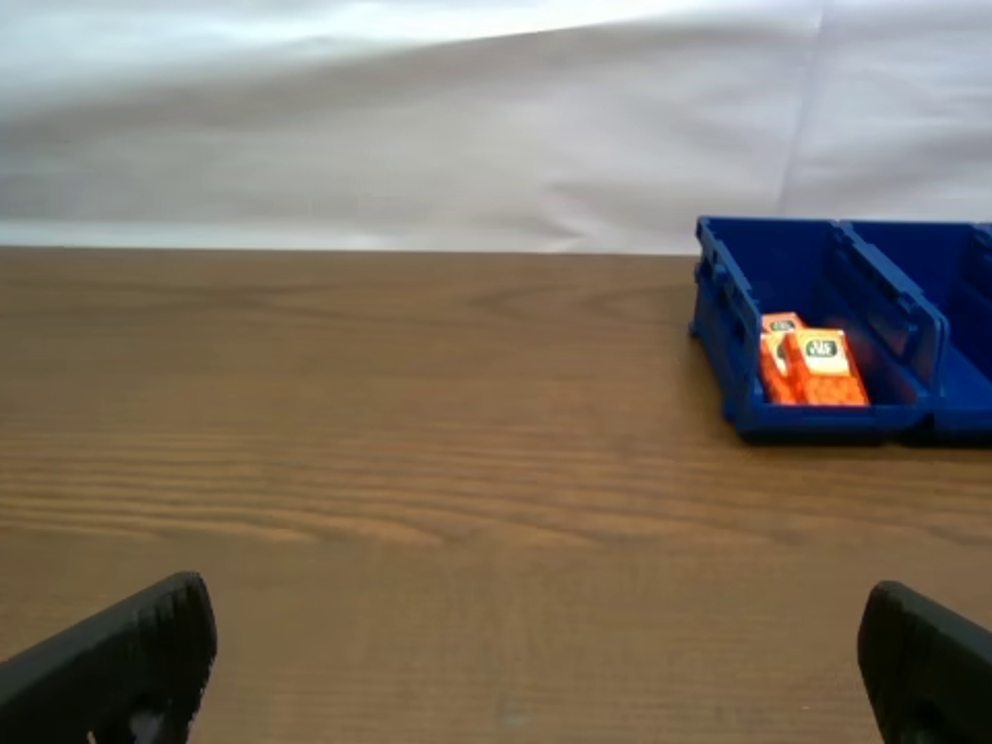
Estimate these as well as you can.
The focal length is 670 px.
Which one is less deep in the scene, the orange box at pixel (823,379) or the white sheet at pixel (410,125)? The orange box.
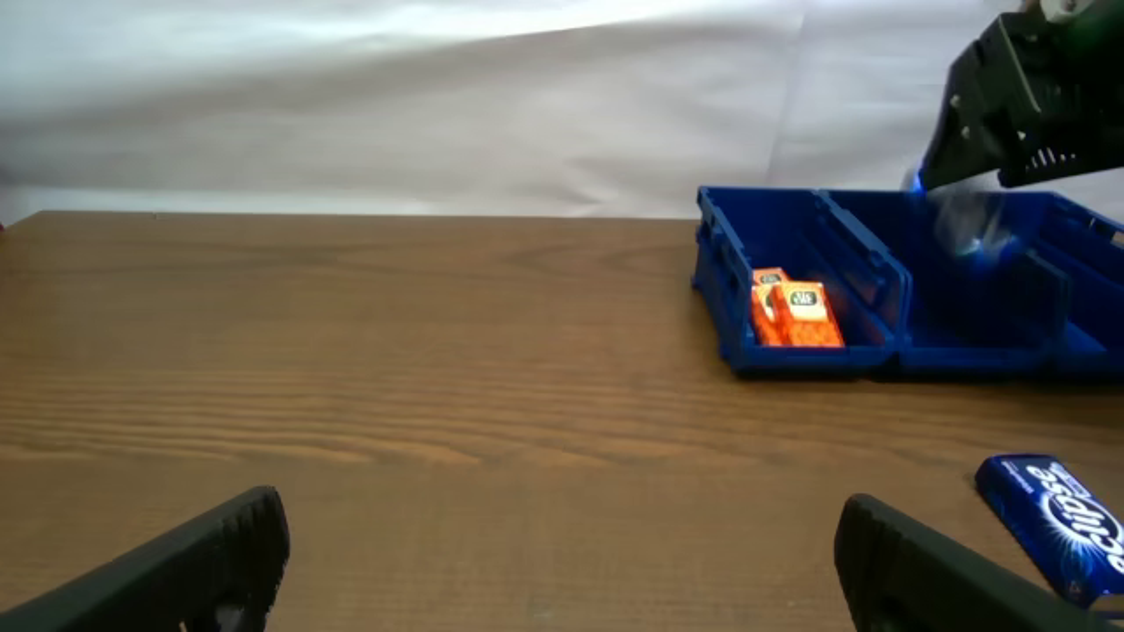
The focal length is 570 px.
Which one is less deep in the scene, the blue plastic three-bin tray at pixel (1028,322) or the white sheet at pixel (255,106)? The blue plastic three-bin tray.
